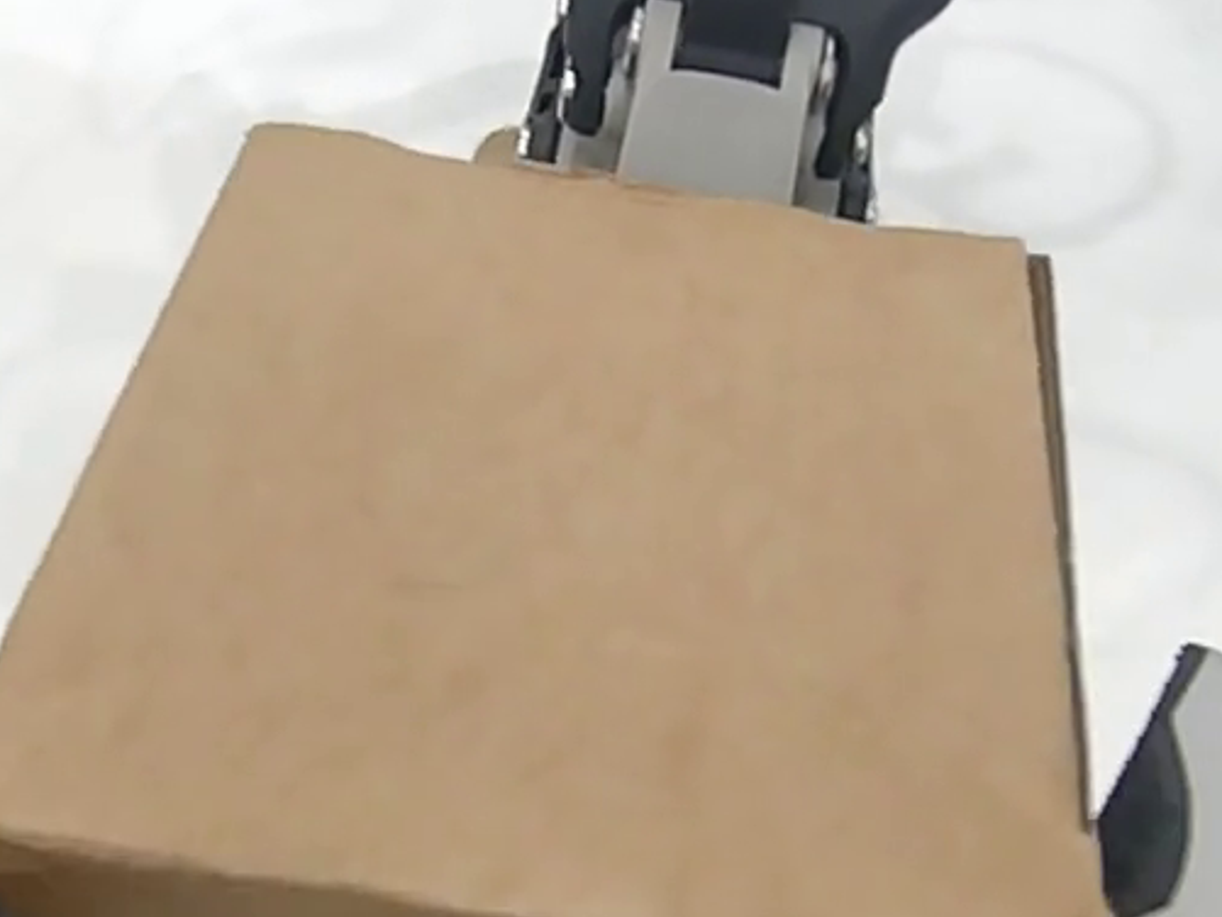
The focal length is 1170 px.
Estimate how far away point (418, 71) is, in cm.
25.8
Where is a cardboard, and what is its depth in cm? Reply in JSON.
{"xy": [528, 688], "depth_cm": 8.8}
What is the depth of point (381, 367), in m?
0.107
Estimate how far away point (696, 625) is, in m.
0.092
